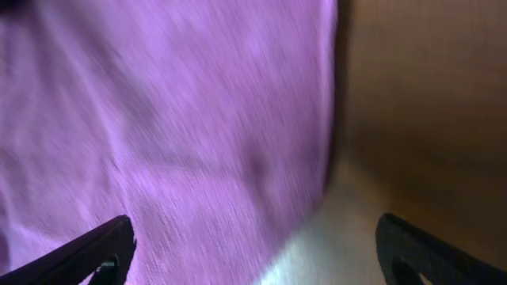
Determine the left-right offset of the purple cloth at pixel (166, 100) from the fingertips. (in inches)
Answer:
Left by 2.1 inches.
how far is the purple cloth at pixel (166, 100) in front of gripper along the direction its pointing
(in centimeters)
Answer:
Approx. 8.2 centimeters.
